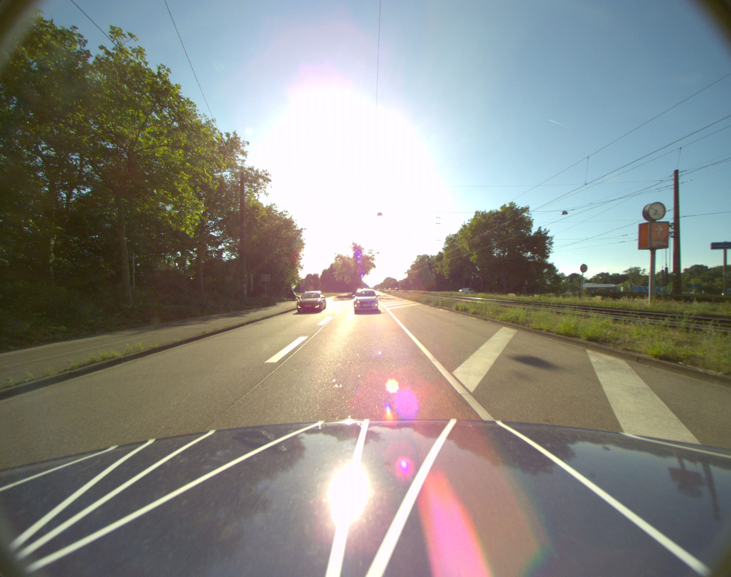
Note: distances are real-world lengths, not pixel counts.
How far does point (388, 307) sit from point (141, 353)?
1445cm

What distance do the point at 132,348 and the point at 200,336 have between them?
199cm

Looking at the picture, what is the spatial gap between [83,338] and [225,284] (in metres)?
13.1

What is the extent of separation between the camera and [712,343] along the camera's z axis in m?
4.81

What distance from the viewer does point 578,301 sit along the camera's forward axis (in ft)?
53.9

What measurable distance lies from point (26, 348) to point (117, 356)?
316 centimetres

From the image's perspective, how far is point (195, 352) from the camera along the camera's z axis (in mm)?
7490

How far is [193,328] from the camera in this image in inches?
440

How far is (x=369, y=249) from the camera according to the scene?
60.3 meters

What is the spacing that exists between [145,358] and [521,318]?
11.1m

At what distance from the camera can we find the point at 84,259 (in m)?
20.0

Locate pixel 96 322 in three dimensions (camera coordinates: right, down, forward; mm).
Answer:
(-10208, 1158, 9689)

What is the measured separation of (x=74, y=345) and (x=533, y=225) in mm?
65624

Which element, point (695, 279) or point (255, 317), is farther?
point (695, 279)

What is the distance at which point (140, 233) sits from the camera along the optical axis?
683 inches

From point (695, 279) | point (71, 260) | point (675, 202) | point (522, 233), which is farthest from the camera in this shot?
point (522, 233)

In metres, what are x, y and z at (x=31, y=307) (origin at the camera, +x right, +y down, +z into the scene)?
(-10.06, 0.48, 7.70)

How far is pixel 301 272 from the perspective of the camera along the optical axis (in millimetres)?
50665

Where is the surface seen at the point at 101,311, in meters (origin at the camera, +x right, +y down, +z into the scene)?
(-10.70, 0.80, 10.33)

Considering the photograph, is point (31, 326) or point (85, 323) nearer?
point (31, 326)

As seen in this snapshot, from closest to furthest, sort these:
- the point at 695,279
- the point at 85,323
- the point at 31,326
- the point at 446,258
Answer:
the point at 31,326
the point at 85,323
the point at 695,279
the point at 446,258

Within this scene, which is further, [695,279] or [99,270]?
[695,279]

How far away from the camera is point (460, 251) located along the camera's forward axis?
63.3 m
